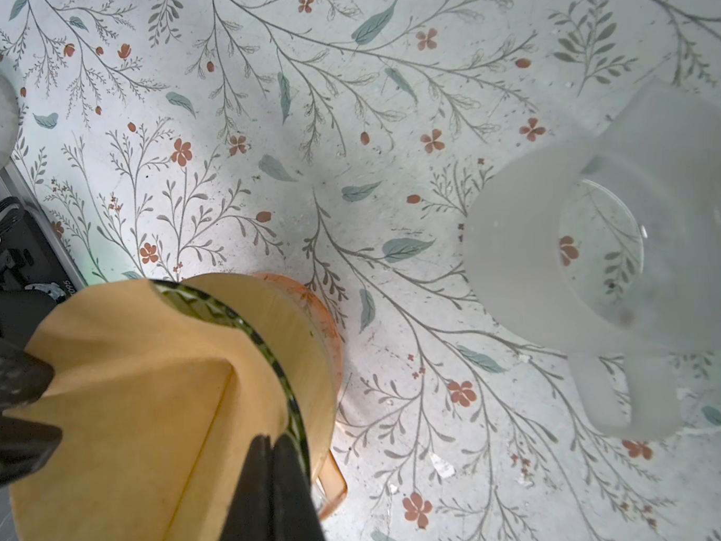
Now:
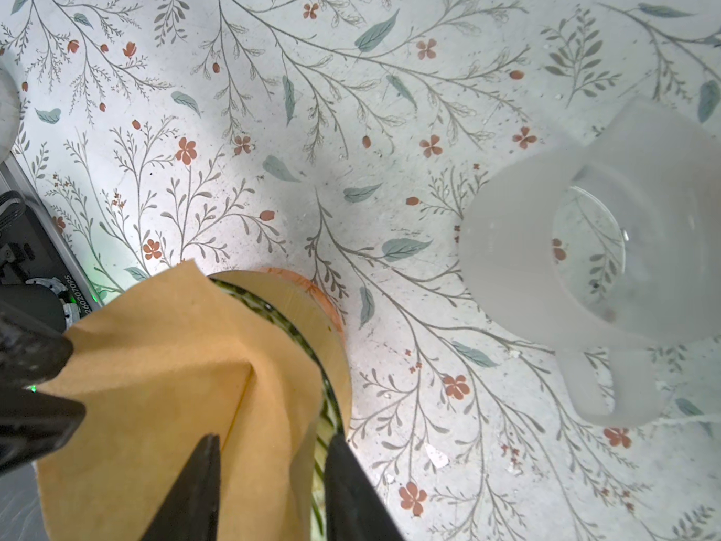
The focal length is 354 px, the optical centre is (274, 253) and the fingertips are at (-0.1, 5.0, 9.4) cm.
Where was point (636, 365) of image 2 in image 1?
[653, 374]
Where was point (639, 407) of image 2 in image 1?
[658, 419]
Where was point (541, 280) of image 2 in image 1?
[549, 282]
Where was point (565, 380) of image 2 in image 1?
[578, 387]
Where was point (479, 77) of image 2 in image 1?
[482, 67]
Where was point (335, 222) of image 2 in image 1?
[333, 223]
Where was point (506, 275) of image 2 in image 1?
[511, 277]
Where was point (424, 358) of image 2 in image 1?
[428, 363]
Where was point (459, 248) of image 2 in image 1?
[463, 247]
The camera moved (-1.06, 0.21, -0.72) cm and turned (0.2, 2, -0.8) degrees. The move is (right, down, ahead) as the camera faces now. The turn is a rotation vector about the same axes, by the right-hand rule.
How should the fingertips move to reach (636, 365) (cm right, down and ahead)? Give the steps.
Match in image 1: (653, 374)
Lens distortion: small
Without the rotation = (653, 374) rotated by (-0.2, -2, 0.8) degrees = (626, 376)
Parallax in y = 376 − 365 = 11 px
Pixels from centre = 376 − 253 = 123 px
Depth = (focal length × move down − pixels from centre × move ahead) ÷ parallax = (354 × 0.21 − 123 × (-0.72)) ÷ 11 = (74.34 − (-88.56)) ÷ 11 = 162.9 ÷ 11 = 14.8 cm
Right of the camera ≈ 15.2 cm
Down from the camera ≈ 4.4 cm
Offset = (right, down, depth) − fingertips = (15.2, 4.4, 14.8) − (-0.1, 5.0, 9.4) = (15.3, -0.6, 5.4) cm
If I closed now, would that point be between the fingertips? no
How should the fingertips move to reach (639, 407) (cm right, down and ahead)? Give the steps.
Match in image 1: (658, 419)
Lens distortion: small
Without the rotation = (658, 419) rotated by (-0.2, -2, 0.8) degrees = (630, 420)
Parallax in y = 420 − 407 = 13 px
Pixels from centre = 420 − 253 = 167 px
Depth = (focal length × move down − pixels from centre × move ahead) ÷ parallax = (354 × 0.21 − 167 × (-0.72)) ÷ 13 = (74.34 − (-120.24)) ÷ 13 = 194.58 ÷ 13 = 15.0 cm
Right of the camera ≈ 15.6 cm
Down from the camera ≈ 6.1 cm
Offset = (right, down, depth) − fingertips = (15.6, 6.1, 15.0) − (-0.1, 5.0, 9.4) = (15.7, 1.1, 5.6) cm
If I closed now, would that point be between the fingertips? no
